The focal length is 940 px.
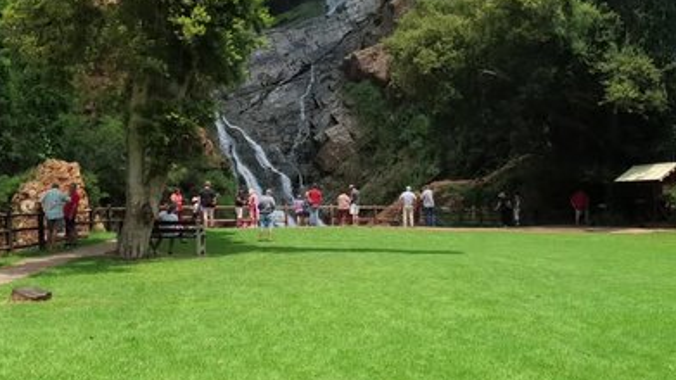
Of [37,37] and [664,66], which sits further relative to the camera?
[664,66]

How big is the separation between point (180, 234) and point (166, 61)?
13.5 ft

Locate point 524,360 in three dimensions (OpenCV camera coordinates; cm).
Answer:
(158, 144, 799)

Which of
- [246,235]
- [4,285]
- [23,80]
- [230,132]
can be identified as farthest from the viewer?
[230,132]

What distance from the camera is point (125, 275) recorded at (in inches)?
646

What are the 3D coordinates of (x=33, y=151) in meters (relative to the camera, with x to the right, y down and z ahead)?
(-10.89, -1.40, 33.58)

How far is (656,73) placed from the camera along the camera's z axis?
3615 centimetres

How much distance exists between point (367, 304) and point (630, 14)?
31581 mm

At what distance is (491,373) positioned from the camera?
745cm

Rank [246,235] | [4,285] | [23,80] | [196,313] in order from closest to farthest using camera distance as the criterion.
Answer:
[196,313], [4,285], [246,235], [23,80]

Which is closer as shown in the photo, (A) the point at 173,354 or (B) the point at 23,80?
(A) the point at 173,354

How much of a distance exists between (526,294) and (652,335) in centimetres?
335

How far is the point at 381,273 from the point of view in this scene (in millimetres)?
15544

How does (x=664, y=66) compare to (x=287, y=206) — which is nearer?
(x=664, y=66)

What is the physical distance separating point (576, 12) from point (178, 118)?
73.1 ft

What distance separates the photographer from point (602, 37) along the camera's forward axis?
3832cm

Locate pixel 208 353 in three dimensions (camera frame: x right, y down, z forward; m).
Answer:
(-1.15, 1.45, 8.37)

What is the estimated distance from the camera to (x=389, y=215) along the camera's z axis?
141 ft

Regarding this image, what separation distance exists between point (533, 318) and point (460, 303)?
1502 millimetres

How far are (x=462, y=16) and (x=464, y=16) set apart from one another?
0.11 meters

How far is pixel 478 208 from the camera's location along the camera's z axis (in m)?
42.2

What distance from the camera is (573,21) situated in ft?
123

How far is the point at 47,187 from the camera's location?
29.2m
